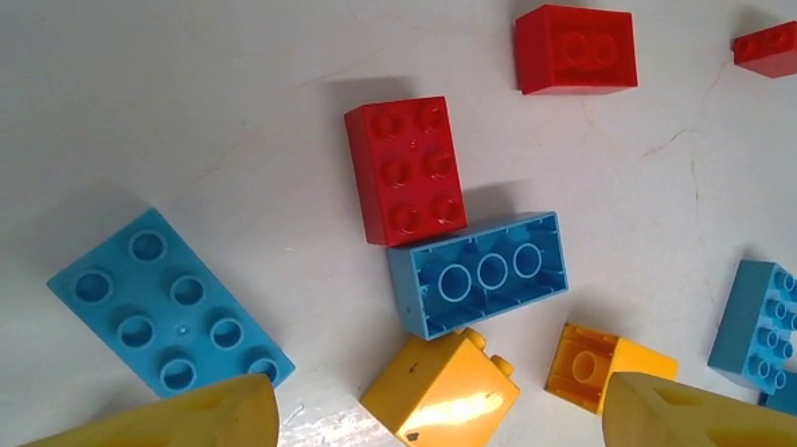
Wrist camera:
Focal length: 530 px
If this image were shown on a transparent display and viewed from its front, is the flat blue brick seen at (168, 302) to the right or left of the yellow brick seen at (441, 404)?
left
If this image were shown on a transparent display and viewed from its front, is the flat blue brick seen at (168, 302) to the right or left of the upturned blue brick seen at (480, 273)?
left
